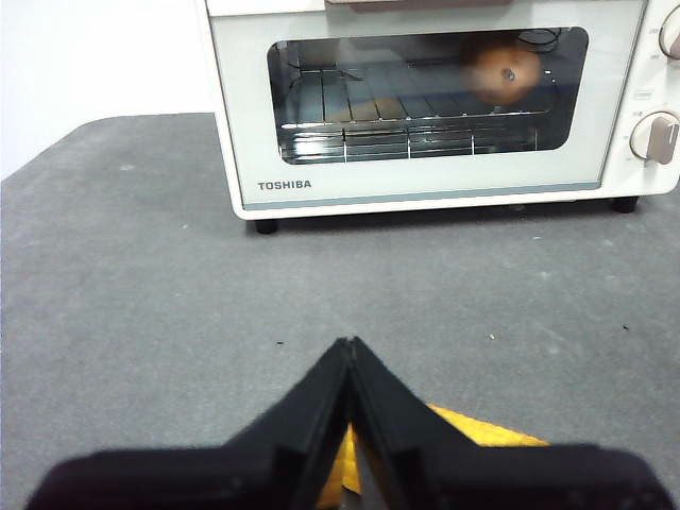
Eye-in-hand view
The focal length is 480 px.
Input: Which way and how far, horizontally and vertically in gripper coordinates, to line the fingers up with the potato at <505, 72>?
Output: 0.110 m to the right, then 0.072 m up
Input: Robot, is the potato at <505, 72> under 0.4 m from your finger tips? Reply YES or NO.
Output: YES
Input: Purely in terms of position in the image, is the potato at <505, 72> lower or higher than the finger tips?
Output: higher
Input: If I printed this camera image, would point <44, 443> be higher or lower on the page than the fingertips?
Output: lower
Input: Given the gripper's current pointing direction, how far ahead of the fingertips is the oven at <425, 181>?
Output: roughly 0.278 m
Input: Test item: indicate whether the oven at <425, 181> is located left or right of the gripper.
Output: right
